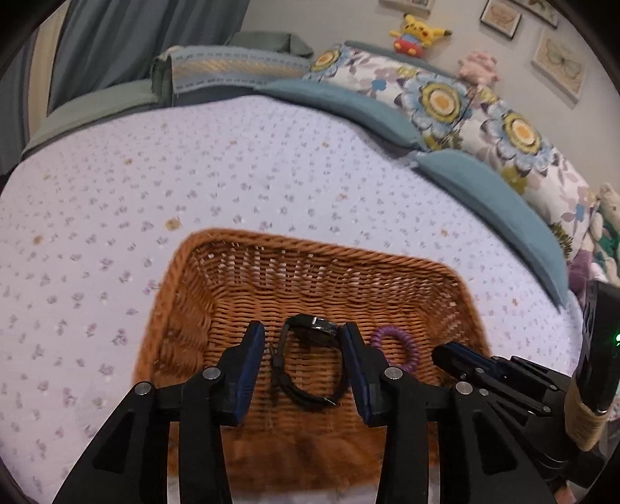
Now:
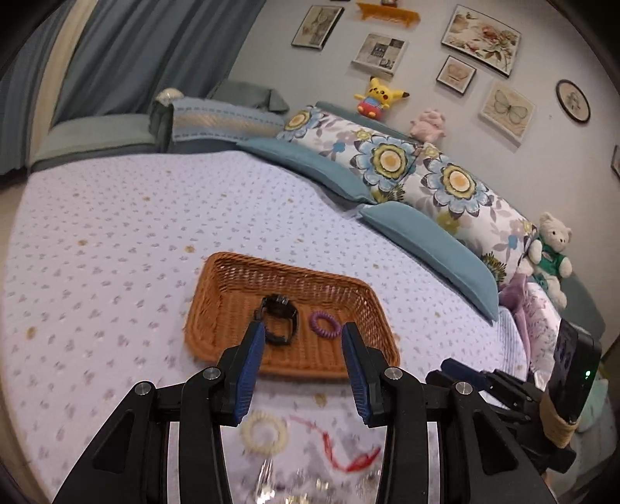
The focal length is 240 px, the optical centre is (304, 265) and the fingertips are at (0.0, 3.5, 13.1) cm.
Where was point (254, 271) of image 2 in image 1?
[270, 260]
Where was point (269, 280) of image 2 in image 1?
[297, 273]
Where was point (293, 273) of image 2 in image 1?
[341, 261]
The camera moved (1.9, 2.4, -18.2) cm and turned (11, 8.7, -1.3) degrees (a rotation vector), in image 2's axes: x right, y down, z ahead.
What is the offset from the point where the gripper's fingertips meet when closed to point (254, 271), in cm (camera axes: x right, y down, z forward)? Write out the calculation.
Match in image 1: (270, 260)
Lens distortion: small
Without the rotation = (270, 260) rotated by (-11, -8.7, 1.3) degrees = (230, 306)
Shift in y = 306 - 271 = 35 px
Pixels from centre = 306 - 265 = 41 px
Depth = (focal length · move down - pixels from centre · move ahead) / shift = (240 · 2.4 - 41 · (-18.2)) / 35 = (576 - (-746.2)) / 35 = 1322.2 / 35 = 37.8 cm
Right of the camera ≈ -8.0 cm
Down from the camera ≈ 1.1 cm
From the fingertips = (right, down, depth) - fingertips = (-8.0, 1.1, 37.8) - (0.0, 3.5, 13.1) = (-8.0, -2.4, 24.7) cm
Would the fingertips close on that exact spot? no
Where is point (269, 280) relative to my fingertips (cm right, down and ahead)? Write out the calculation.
Match in image 1: (297, 273)
Lens distortion: small
Without the rotation = (297, 273) rotated by (-11, -8.7, 1.3) degrees = (259, 320)
Shift in y = 320 - 280 = 40 px
Pixels from centre = 320 - 265 = 55 px
Depth = (focal length · move down - pixels from centre · move ahead) / shift = (240 · 2.4 - 55 · (-18.2)) / 40 = (576 - (-1001)) / 40 = 1577 / 40 = 39.4 cm
Right of the camera = (x - centre x) · depth / focal length = (269 - 304) · 39.4 / 240 = -5.7 cm
Down from the camera = (y - centre y) · depth / focal length = (280 - 265) · 39.4 / 240 = 2.5 cm
From the fingertips = (right, down, depth) - fingertips = (-5.7, 2.5, 39.4) - (0.0, 3.5, 13.1) = (-5.7, -1.0, 26.3) cm
Would the fingertips close on that exact spot? no
